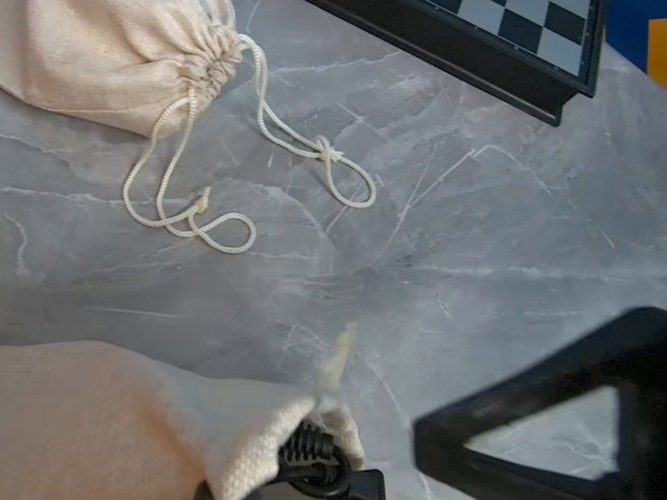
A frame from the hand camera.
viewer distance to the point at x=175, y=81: 273 millimeters.
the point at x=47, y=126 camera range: 296 millimeters.
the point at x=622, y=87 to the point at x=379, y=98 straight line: 254 millimeters.
